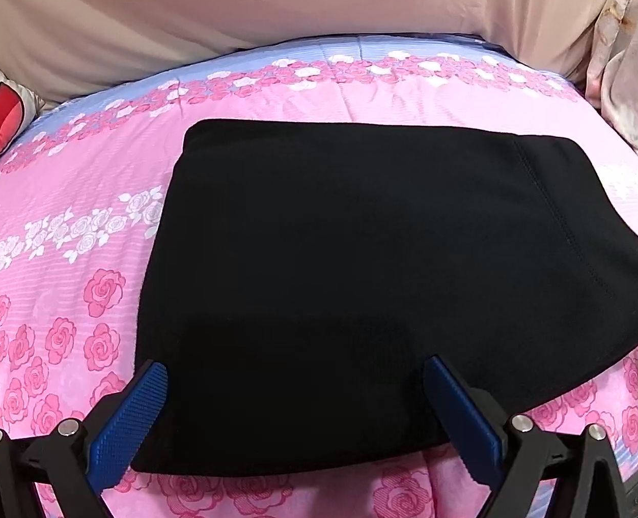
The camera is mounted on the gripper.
Out of the point at 203,263 and the point at 300,432, closest to the camera is the point at 300,432.
Between the point at 307,427 and the point at 473,220, the more distant from the lens is the point at 473,220.
The point at 397,510 appears at a camera distance of 10.5 centimetres.
The point at 226,316 sits 13.2 centimetres from the camera.
Relative to the camera, the point at 324,252 sits at a depth of 15.1 centimetres.
Measured in 3D, the distance from the point at 226,316 to the point at 203,263 is 3.3 centimetres.
